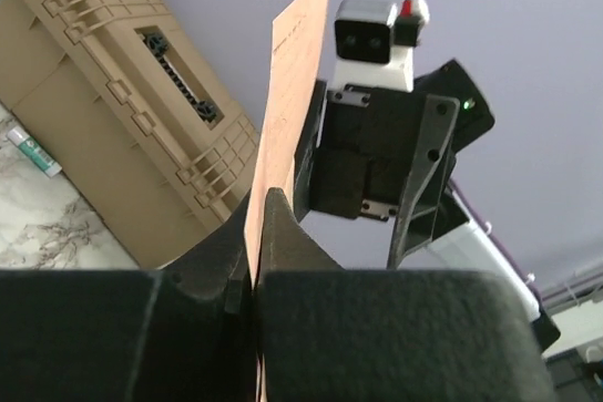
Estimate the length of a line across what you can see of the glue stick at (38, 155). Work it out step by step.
True size ≈ 8.3 cm
Edge pixels: (11, 129), (56, 173)
Size in the image = √((56 − 11)² + (173 − 129)²) = 63 px
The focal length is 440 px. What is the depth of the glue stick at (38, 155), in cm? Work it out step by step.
Distance from the camera = focal length × true size / size in the image = 440 × 8.3 / 63 = 58.0 cm
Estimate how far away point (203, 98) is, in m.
0.671
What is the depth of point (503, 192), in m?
0.780
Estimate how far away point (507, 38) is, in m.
0.695
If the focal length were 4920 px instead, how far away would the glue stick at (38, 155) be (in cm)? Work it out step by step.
Distance from the camera = focal length × true size / size in the image = 4920 × 8.3 / 63 = 648.2 cm
